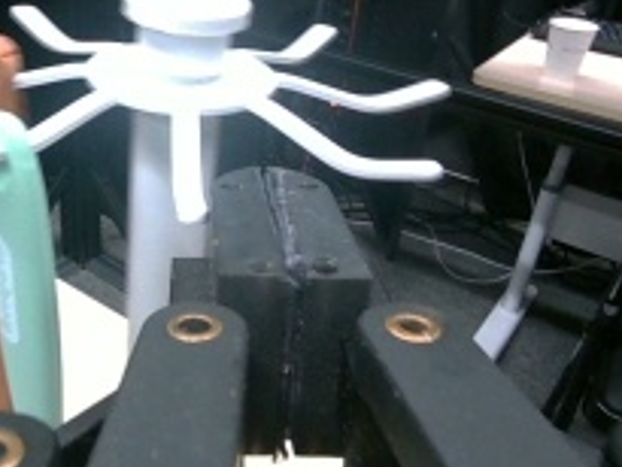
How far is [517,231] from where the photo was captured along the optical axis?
7.004ft

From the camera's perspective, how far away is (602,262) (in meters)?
2.03

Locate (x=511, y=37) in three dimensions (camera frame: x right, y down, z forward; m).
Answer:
(0.509, -0.510, 1.772)

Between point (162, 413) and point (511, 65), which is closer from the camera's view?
point (162, 413)

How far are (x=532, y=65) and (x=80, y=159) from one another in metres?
1.00

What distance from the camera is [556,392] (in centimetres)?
144.6

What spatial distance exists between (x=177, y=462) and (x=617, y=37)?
149.5 centimetres

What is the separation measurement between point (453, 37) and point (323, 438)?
5.756ft

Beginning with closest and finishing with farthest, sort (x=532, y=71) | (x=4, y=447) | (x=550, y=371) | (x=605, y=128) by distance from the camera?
(x=4, y=447)
(x=605, y=128)
(x=532, y=71)
(x=550, y=371)

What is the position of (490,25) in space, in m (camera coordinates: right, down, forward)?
(0.459, -0.547, 1.780)

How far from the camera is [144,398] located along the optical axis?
0.06 meters

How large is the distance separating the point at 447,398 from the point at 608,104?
1152 mm

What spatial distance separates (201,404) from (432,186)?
233.6 centimetres

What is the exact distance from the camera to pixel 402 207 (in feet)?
5.60

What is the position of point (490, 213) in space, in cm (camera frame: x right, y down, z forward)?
(55.0, -6.8, 219.7)

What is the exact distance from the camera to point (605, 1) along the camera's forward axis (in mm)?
1605

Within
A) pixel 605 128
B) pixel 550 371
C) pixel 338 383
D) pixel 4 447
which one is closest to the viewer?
pixel 4 447

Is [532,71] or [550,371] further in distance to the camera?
[550,371]

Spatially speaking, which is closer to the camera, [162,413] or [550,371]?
[162,413]

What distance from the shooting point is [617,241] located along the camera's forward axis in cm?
164.2

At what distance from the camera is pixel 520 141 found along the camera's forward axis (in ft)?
6.36

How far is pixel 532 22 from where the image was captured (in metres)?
1.75

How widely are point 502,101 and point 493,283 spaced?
3.236 feet
